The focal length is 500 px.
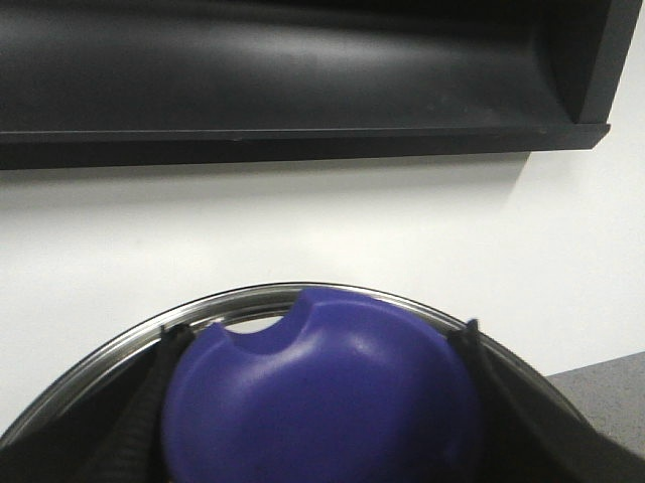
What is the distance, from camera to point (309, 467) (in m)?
0.098

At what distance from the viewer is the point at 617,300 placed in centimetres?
62.2

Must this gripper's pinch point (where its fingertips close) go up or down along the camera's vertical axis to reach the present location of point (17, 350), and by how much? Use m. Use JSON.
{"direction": "down", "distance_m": 0.062}

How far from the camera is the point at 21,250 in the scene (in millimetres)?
345

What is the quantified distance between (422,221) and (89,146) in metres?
0.299

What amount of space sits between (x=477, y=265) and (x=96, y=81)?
39.0 cm

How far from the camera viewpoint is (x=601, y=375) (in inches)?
24.66

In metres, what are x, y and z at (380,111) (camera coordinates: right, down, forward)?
(0.041, -0.080, 0.359)

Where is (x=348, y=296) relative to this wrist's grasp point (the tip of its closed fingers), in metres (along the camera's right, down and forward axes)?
(0.006, -0.015, 0.001)

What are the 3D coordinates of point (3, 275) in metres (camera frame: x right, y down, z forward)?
(-0.221, 0.037, 0.346)

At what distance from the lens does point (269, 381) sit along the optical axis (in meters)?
0.104

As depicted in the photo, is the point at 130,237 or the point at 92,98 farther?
the point at 130,237

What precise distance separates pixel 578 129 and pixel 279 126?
0.257 m

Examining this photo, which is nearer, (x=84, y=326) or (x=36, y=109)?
(x=36, y=109)

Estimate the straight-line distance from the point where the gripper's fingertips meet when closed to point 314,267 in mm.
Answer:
327

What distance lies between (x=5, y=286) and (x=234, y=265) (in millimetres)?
160

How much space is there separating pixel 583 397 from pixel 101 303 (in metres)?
0.535

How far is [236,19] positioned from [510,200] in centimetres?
32.5

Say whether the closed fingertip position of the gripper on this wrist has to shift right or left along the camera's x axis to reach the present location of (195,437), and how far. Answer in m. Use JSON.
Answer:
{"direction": "left", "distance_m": 0.023}

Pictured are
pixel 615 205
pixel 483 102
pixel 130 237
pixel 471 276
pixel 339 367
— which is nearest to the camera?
pixel 339 367

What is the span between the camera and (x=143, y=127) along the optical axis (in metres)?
0.291

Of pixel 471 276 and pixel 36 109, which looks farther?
pixel 471 276

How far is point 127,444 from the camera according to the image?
8.4cm

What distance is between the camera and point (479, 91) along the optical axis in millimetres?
397

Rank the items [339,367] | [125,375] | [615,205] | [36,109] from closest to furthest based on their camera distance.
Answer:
[125,375] < [339,367] < [36,109] < [615,205]

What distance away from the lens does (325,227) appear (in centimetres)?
43.4

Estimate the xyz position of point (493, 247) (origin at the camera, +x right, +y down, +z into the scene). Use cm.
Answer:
(17.6, 2.6, 51.5)
